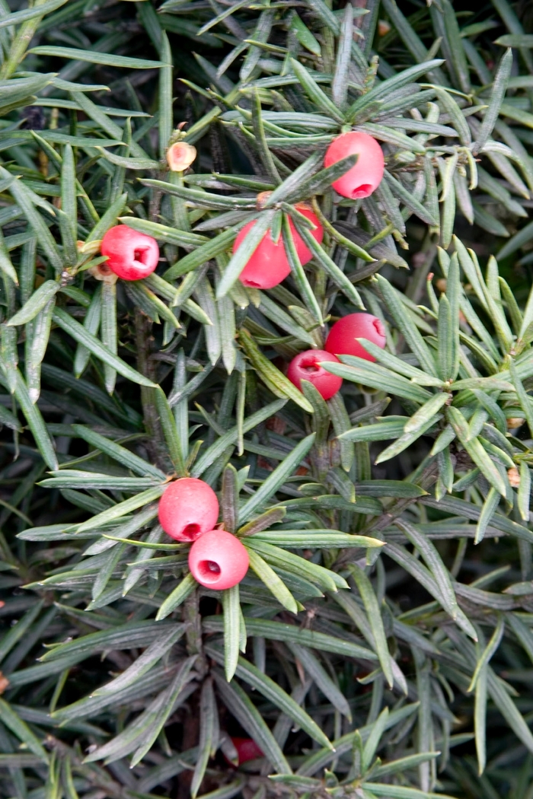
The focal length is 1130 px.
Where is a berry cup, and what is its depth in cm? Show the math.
Position in the image: (361, 169)
Opposite edges: (351, 131), (362, 196)
Size in the image = √((362 − 351)² + (196 − 131)²) = 66 px
True size ≈ 1.0 cm
Distance from the camera = focal length × true size ÷ size in the image = 1130 × 1.0 ÷ 66 = 17.1 cm
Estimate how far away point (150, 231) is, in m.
0.183
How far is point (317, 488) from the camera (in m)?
0.207
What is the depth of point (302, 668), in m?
0.232
